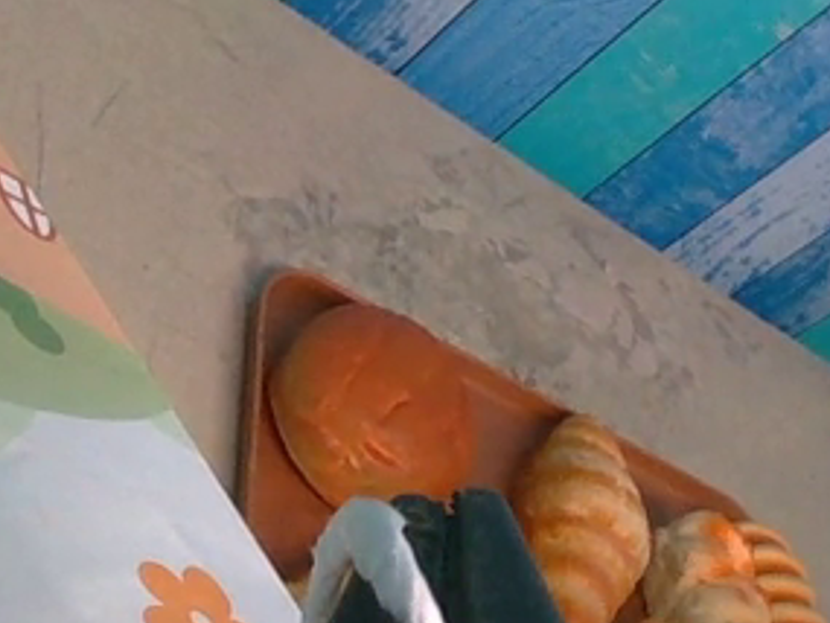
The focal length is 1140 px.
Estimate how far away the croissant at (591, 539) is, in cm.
52.3
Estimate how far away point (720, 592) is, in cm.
54.9
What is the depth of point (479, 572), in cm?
7.7
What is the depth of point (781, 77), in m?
0.791
